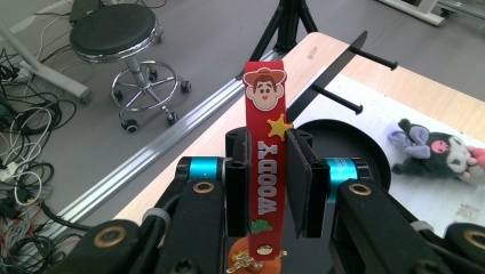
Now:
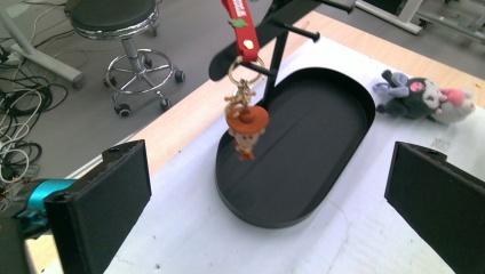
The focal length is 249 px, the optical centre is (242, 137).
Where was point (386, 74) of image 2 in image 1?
[403, 124]
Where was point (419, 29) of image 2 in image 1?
[441, 20]
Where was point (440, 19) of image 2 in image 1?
[466, 9]
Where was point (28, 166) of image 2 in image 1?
[41, 187]
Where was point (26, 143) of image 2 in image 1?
[39, 163]
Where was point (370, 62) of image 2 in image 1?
[384, 101]
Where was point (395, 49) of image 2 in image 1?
[414, 80]
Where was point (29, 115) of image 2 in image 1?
[40, 134]
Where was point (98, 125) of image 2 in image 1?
[107, 141]
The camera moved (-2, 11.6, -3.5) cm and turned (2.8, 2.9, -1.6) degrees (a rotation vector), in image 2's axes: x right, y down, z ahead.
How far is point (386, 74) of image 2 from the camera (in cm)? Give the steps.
Match in image 1: (403, 124)
Lens distortion: small
Without the rotation = (403, 124) rotated by (-2.8, -2.9, 1.6) degrees = (386, 141)
Parallax in y = 141 - 74 = 67 px
Pixels from centre = 141 - 137 = 4 px
Depth = (focal length * move down - pixels from centre * move ahead) / parallax = (249 * 11.6 - 4 * (-3.5)) / 67 = (2888.4 - (-14)) / 67 = 2902.4 / 67 = 43.3 cm
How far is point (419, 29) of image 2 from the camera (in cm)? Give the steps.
Match in image 1: (441, 20)
Lens distortion: small
Without the rotation = (441, 20) rotated by (-2.8, -2.9, 1.6) degrees = (420, 44)
Parallax in y = 44 - 29 = 15 px
Pixels from centre = 44 - 137 = -93 px
Depth = (focal length * move down - pixels from centre * move ahead) / parallax = (249 * 11.6 - (-93) * (-3.5)) / 15 = (2888.4 - 325.5) / 15 = 2562.9 / 15 = 170.9 cm
